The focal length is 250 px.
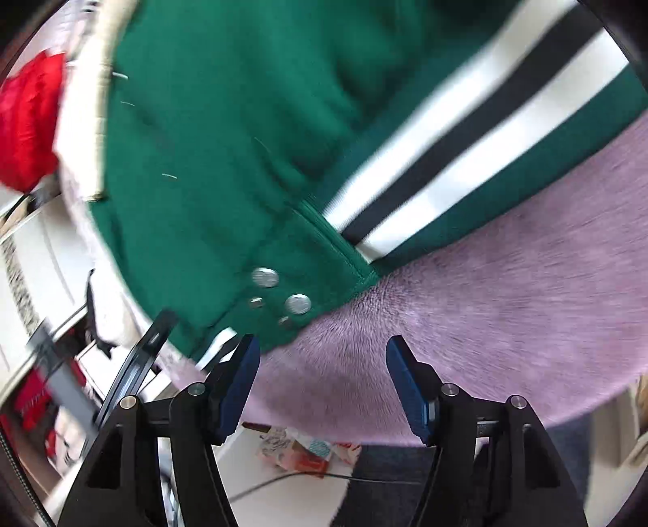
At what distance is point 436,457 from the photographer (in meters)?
0.048

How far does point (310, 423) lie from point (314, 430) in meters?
0.014

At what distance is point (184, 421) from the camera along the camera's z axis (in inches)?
2.21

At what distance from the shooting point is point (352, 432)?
0.595 ft

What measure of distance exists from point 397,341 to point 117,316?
0.704m

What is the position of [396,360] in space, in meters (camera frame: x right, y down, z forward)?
(0.031, 0.034, 0.097)

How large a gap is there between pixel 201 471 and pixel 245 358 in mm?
59

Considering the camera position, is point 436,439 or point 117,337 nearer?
point 436,439

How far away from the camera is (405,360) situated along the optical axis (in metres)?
0.090

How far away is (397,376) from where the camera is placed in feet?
0.314

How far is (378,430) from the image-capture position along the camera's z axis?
0.162 m

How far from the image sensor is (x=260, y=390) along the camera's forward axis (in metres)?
0.224

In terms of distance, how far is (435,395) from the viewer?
6.9 cm

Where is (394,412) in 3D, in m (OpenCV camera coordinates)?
(0.048, 0.089, 0.143)

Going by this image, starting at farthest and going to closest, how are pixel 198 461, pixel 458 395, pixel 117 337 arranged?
pixel 117 337
pixel 458 395
pixel 198 461

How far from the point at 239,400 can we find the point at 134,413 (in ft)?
0.135

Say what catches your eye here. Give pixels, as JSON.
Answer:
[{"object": "purple blanket", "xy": [506, 316]}, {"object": "red garment", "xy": [24, 122]}]
